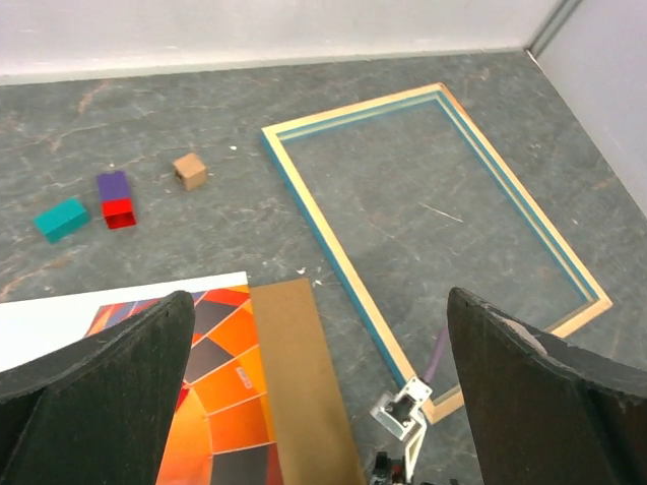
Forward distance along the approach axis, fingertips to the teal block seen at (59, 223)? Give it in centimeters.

Around 24.9 cm forward.

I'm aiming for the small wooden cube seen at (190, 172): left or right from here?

It's left for the small wooden cube seen at (190, 172).

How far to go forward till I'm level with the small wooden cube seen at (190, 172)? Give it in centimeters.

About 33.5 cm, forward only.

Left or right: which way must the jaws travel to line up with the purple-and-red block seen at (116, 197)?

Left, judging by the image.

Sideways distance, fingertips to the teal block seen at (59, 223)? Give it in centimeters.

It comes to 29.2 cm left.

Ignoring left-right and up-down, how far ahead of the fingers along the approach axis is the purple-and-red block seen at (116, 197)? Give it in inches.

11.1 in forward.

